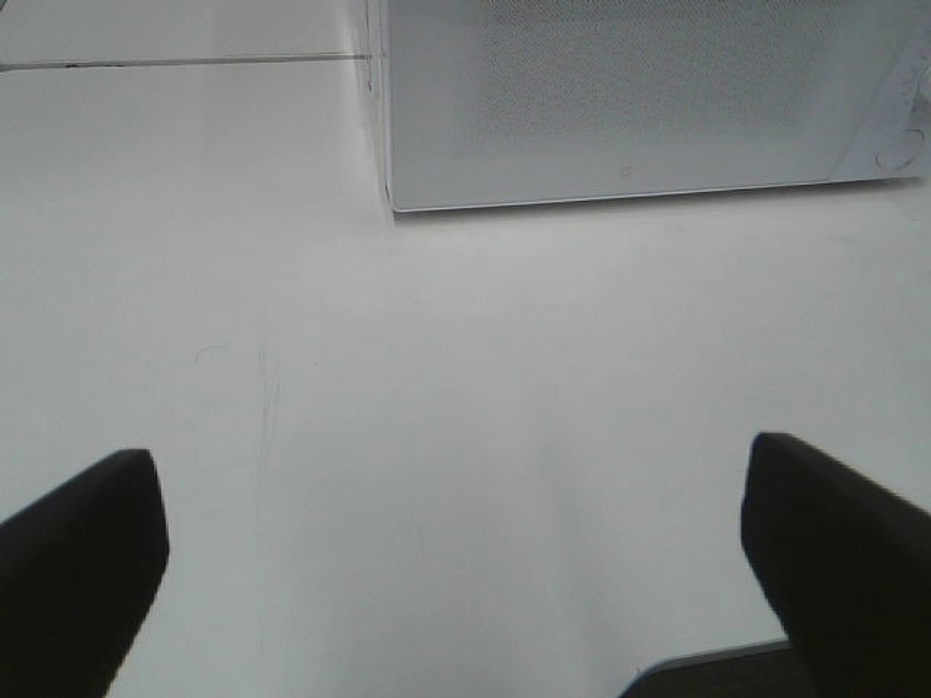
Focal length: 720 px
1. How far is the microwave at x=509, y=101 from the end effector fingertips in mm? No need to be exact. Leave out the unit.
381
